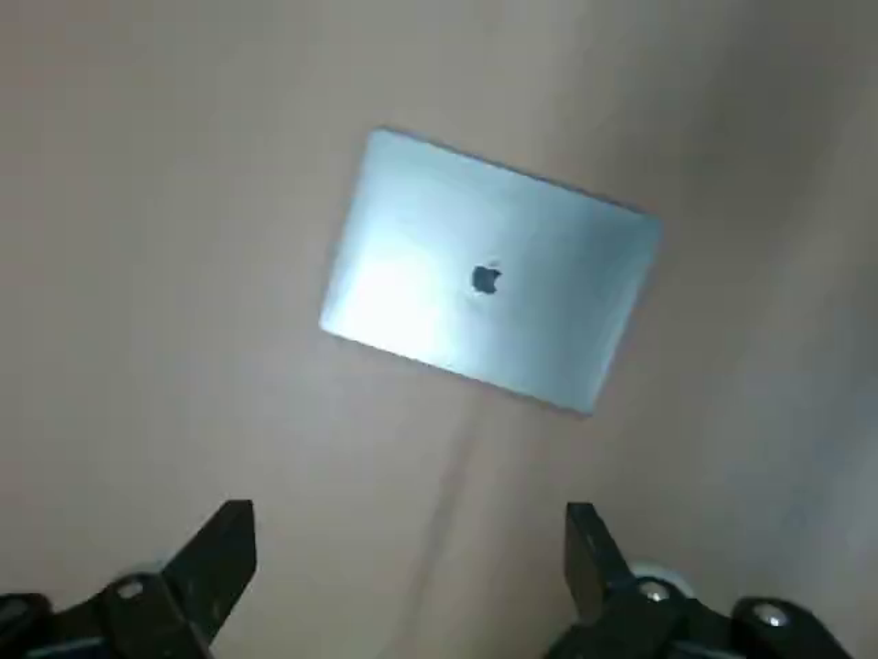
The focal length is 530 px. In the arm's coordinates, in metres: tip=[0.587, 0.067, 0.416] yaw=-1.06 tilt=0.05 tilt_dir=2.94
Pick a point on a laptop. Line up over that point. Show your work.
Laptop: at (490, 286)
Spot straight below the gripper: (453, 320)
Gap right in the picture ≈ 0.038 m
Gap up in the picture ≈ 0.036 m
Picture right, in the arm's axes = (cos(yaw), sin(yaw)) = (cos(-1.06), sin(-1.06)) = (0.489, -0.872)
Picture up, in the arm's axes = (-sin(yaw), cos(yaw)) = (0.872, 0.489)
Move = gap right × picture right + gap up × picture up = 0.038 × (0.489, -0.872) + 0.036 × (0.872, 0.489) = (0.050, -0.016) m
Target = tip + move = (0.587, 0.067) + (0.050, -0.016) = (0.637, 0.051) m
Distance to move = √(0.050² + (-0.016)²) = 0.052 m
Lined up already (within 0.02 m)? 0.052 ≥ 0.02, so no
